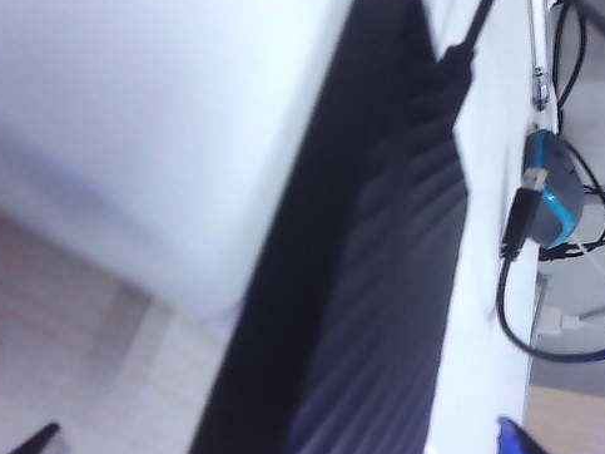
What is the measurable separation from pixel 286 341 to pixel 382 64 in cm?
5.5

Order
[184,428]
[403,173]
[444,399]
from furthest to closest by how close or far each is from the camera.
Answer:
[444,399] > [184,428] > [403,173]

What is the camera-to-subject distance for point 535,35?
0.390 meters

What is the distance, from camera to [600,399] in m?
0.569

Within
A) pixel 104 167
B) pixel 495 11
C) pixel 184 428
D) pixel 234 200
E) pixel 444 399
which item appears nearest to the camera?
pixel 104 167

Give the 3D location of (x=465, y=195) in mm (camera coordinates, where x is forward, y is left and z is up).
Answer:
(164, -48, 9)

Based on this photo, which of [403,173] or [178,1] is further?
[403,173]

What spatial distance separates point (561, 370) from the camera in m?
0.744

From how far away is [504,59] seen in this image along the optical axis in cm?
29.4

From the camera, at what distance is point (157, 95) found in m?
0.066

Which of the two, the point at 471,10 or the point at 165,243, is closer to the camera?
the point at 165,243

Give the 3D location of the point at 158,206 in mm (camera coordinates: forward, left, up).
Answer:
(68, 17, 2)

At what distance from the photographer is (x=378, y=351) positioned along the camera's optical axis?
0.105 m

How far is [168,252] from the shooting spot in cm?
7.1

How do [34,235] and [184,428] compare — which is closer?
[34,235]

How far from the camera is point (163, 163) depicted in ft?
0.222

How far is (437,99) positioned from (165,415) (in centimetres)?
11.0

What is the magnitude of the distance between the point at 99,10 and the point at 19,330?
8.3cm

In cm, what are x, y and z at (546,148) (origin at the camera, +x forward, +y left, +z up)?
(37.9, -16.7, 5.3)

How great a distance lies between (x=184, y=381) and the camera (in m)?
0.166

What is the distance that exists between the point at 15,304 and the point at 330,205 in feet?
0.225

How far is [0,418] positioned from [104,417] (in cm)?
2.8

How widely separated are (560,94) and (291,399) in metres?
0.661
